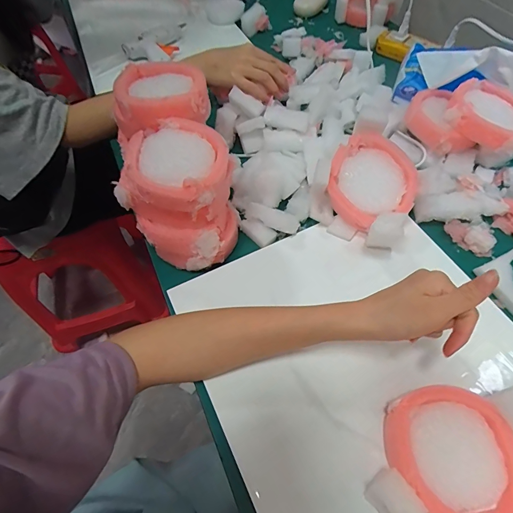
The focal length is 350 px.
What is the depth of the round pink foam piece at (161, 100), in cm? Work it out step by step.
Endpoints: (114, 102), (210, 102)
Actual size ~ 10.8 cm
Apparent size = 210 - 114 = 96 px
Distance = focal length * actual size / apparent size = 350 * 10.8 / 96 = 39.4 cm
